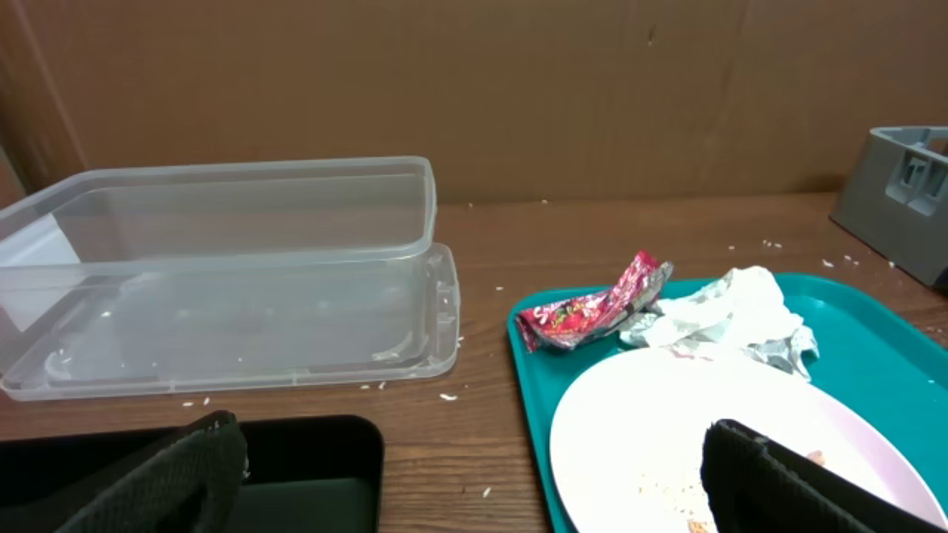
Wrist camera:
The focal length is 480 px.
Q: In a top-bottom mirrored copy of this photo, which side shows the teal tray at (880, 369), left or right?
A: right
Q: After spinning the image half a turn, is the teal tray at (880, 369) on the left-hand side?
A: yes
